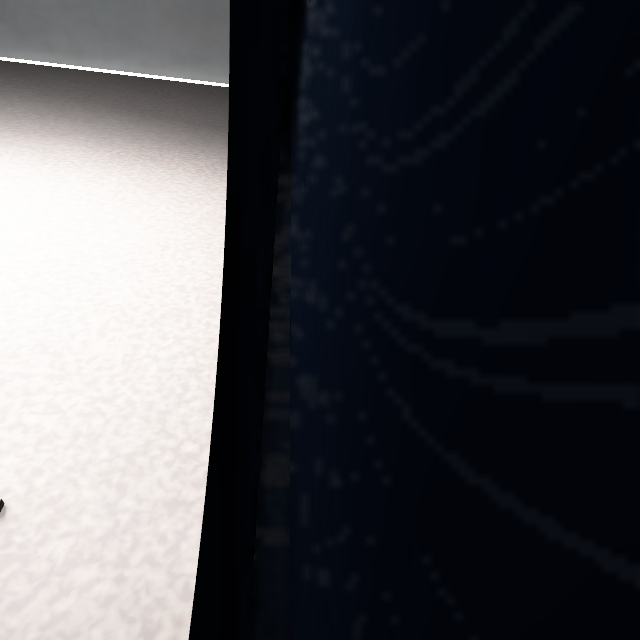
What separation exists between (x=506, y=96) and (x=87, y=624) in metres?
1.772

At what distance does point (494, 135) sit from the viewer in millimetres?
271

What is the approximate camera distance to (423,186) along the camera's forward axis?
0.398 m

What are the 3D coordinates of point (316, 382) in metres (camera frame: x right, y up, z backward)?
(-0.009, -0.159, -1.140)

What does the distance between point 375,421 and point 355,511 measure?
0.512 feet

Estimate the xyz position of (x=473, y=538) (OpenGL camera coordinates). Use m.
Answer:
(0.091, -0.129, -0.266)

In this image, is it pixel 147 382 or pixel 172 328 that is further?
pixel 172 328

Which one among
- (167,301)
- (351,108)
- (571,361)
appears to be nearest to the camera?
(571,361)

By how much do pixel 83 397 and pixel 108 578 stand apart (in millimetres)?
879

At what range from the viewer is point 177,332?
2555 millimetres

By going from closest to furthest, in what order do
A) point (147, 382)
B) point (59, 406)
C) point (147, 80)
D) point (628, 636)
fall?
point (628, 636), point (59, 406), point (147, 382), point (147, 80)

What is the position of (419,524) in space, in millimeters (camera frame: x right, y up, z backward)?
(79, -162, -355)

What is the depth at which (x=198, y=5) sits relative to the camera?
7.666m

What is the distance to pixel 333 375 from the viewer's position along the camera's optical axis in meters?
0.859

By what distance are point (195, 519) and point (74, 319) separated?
145.8 centimetres

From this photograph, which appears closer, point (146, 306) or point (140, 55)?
point (146, 306)

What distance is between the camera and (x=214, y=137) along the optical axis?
562.6cm

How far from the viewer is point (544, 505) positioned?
20.2 centimetres

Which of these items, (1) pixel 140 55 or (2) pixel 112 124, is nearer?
(2) pixel 112 124

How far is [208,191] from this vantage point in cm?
423.3

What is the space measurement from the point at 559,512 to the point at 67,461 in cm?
205.4

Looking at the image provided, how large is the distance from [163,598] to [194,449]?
59.0 cm

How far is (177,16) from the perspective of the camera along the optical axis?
304.86 inches
